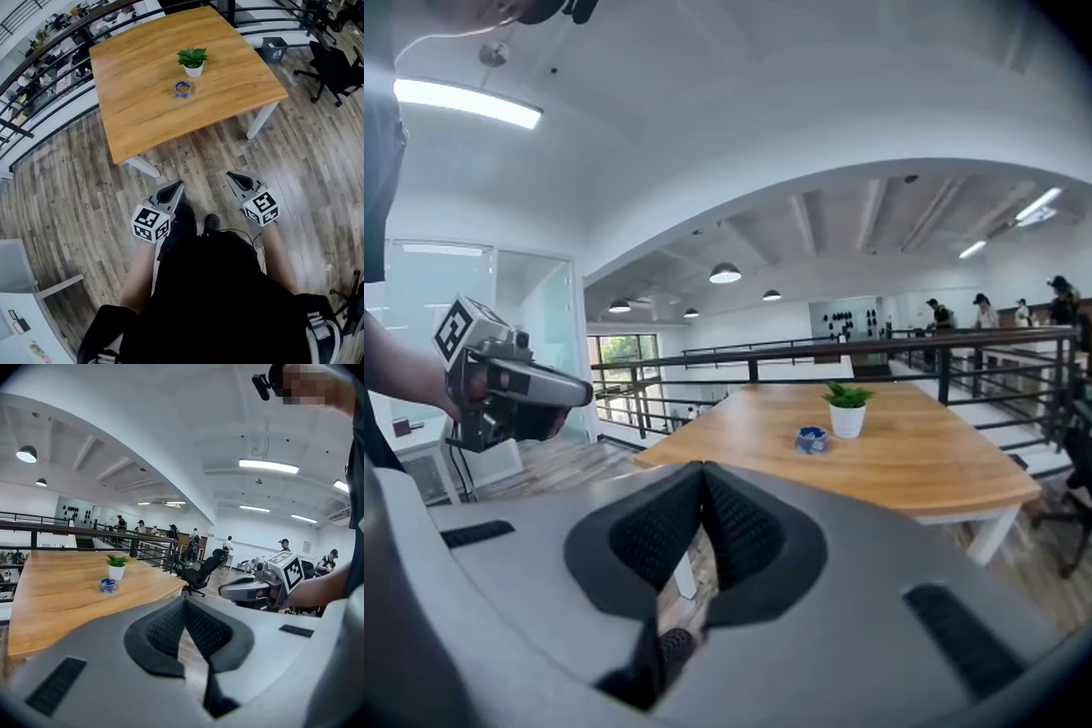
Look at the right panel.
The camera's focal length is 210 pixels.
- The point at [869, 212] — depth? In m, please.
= 3.42
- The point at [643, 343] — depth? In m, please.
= 6.55
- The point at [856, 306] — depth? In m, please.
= 5.95
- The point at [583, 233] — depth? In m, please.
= 2.22
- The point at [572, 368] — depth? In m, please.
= 2.33
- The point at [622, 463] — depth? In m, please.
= 1.90
